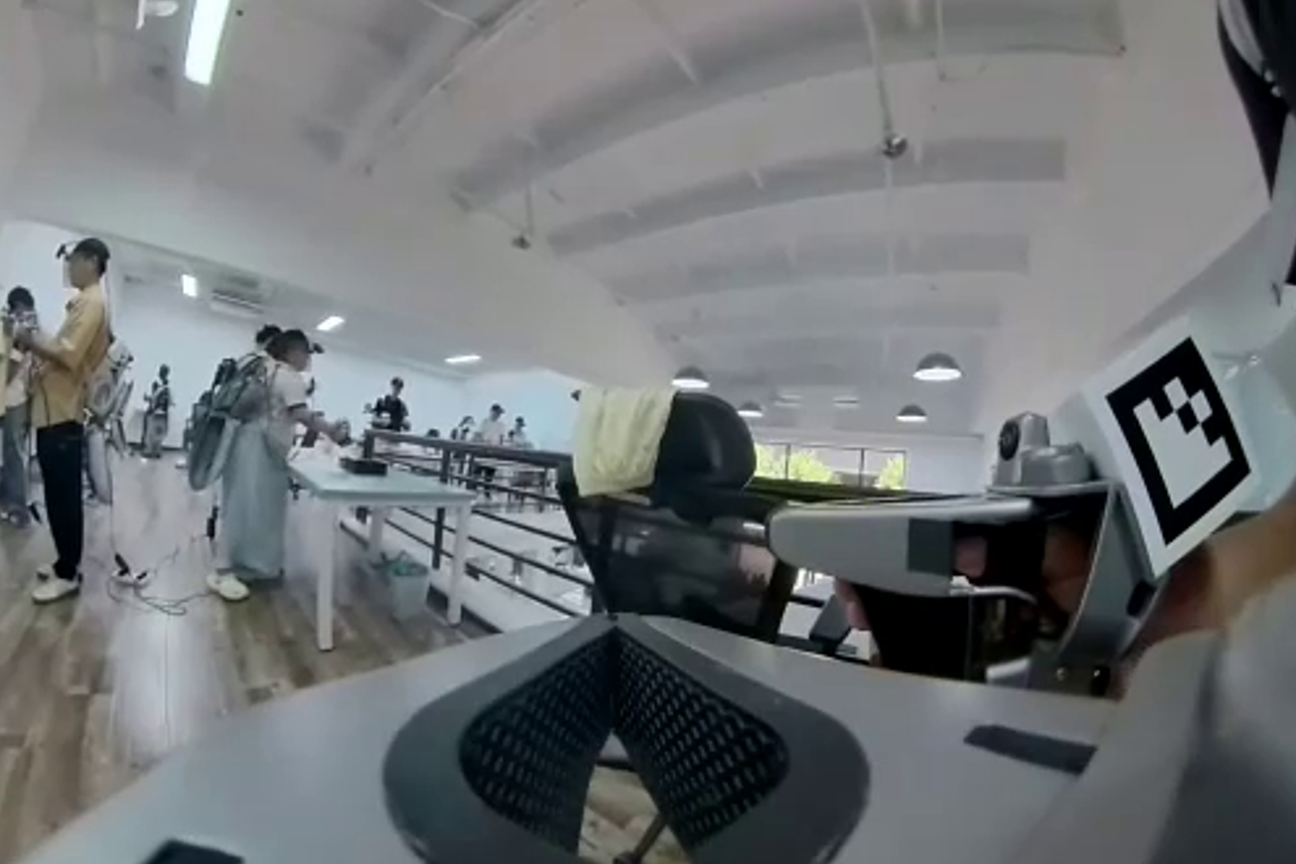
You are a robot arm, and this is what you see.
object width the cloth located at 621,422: 12.2 cm
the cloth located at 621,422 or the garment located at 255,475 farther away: The garment
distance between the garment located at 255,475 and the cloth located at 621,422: 246.4 cm
